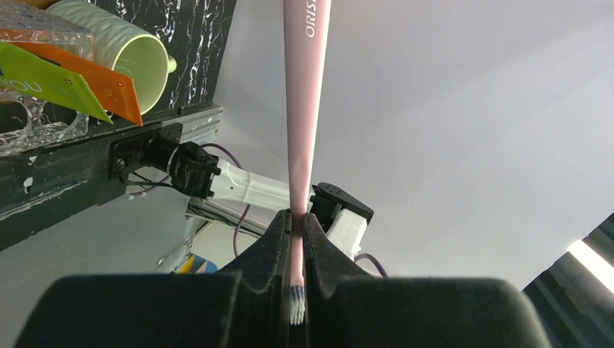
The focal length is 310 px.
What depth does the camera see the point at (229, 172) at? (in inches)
22.4

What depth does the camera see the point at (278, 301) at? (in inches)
2.5

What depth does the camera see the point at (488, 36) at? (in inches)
25.3

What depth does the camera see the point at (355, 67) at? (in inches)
28.8

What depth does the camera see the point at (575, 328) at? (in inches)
74.9

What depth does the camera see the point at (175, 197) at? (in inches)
32.0

